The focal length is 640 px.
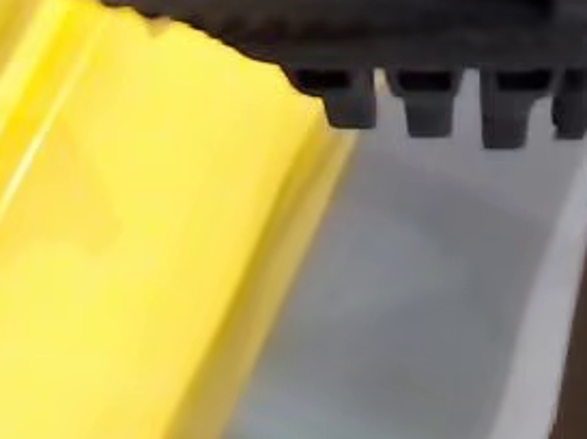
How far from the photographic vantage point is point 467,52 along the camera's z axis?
6.8 cm

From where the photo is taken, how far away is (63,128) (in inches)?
7.52

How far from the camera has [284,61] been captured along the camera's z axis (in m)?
0.08

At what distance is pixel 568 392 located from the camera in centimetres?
7.1

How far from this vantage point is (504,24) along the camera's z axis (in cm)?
5.9
